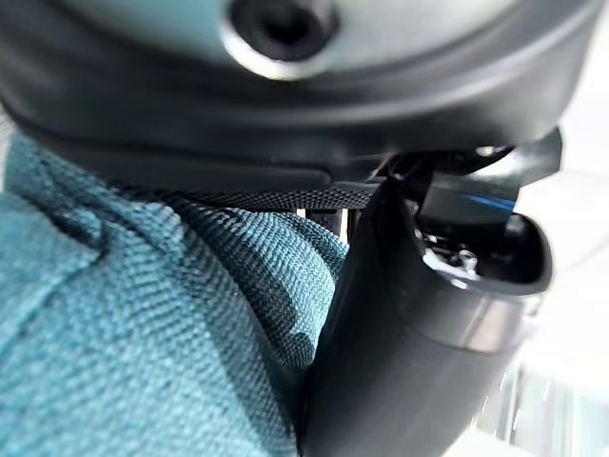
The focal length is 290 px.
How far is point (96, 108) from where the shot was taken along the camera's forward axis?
0.156 feet

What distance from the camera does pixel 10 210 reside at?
2.21 inches

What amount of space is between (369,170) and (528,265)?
42 mm

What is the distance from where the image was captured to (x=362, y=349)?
7.4 cm

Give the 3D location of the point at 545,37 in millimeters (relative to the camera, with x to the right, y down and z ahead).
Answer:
(32, -29, 40)

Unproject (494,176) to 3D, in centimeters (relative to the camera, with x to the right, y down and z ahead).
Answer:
(3.5, -1.3, 5.8)

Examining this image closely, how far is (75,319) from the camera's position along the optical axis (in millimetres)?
48

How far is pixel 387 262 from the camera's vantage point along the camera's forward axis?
0.206 ft

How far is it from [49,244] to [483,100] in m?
0.079

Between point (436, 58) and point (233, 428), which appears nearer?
point (436, 58)

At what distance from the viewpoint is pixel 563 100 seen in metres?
0.047

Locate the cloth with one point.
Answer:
[153,323]

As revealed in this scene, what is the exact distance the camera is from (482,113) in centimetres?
4.8

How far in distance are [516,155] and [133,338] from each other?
8.0 cm

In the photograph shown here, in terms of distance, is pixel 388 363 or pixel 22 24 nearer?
pixel 22 24

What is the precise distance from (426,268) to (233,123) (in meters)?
0.045

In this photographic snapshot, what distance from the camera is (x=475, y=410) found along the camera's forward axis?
0.249 ft
